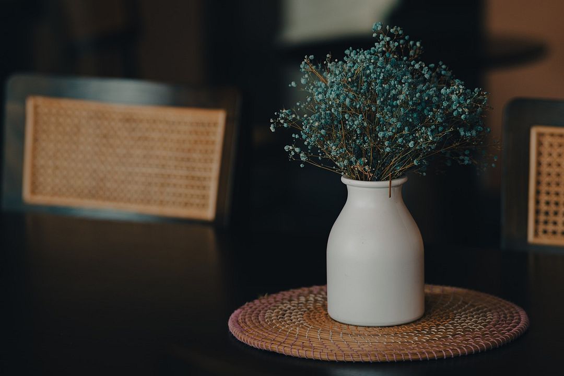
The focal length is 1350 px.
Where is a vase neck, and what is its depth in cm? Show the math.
Position in the image: (374, 196)
Edges: (347, 196), (401, 196)
Size in the image = 401 - 347 = 54 px
Real size ~ 6.5 cm
Depth = focal length * real size / size in the image = 1350 * 6.5 / 54 = 162.5 cm
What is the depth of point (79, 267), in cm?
197.0
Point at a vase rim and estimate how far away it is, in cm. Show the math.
Position in the image: (373, 183)
Edges: (340, 180), (406, 181)
Size in the image = sqrt((406 - 340)**2 + (181 - 180)**2) = 66 px
Real size ~ 7.9 cm
Depth = focal length * real size / size in the image = 1350 * 7.9 / 66 = 161.6 cm
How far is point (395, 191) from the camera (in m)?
1.637
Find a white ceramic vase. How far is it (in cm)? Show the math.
Position in the image: (374, 258)
Edges: (373, 181), (375, 326)
Size in the image = sqrt((375 - 373)**2 + (326 - 181)**2) = 145 px
Real size ~ 17.4 cm
Depth = focal length * real size / size in the image = 1350 * 17.4 / 145 = 162.0 cm
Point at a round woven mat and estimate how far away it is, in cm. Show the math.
Position in the image: (378, 343)
Edges: (229, 327), (527, 325)
Size in the image = sqrt((527 - 229)**2 + (327 - 325)**2) = 298 px
Real size ~ 36.2 cm
Depth = focal length * real size / size in the image = 1350 * 36.2 / 298 = 164.0 cm
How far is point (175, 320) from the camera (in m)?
1.698
